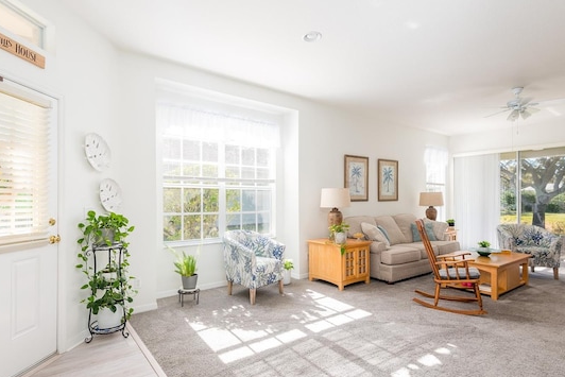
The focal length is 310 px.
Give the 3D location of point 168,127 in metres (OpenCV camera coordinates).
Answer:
(-1.44, -0.76, 3.78)

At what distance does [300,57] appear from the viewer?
3.52m

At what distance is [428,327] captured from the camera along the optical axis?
9.93ft

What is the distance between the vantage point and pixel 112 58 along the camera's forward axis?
3093 mm

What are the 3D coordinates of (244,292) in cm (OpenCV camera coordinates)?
(-52, 141, 404)

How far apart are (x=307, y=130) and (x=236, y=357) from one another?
359 centimetres

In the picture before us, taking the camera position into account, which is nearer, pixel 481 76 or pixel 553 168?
pixel 481 76

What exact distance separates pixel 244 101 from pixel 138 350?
3.31 metres

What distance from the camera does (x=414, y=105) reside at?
17.6 feet

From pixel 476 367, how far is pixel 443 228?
13.6ft

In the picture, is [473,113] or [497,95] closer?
[497,95]

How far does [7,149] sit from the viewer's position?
77.5 inches

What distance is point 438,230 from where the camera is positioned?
6.06 m

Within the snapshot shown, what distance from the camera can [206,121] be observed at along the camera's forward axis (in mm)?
4116

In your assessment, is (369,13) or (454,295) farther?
(454,295)

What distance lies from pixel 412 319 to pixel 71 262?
3309 mm

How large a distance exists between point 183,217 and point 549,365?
3.81 metres

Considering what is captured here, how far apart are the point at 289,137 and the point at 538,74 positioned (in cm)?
326

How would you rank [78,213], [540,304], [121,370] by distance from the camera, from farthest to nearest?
[540,304]
[78,213]
[121,370]

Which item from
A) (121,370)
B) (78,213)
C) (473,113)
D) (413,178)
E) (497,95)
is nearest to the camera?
(121,370)

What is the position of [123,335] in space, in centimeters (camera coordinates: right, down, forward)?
(-144, 133, 261)

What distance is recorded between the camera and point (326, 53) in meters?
3.43

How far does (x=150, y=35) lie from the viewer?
9.72ft
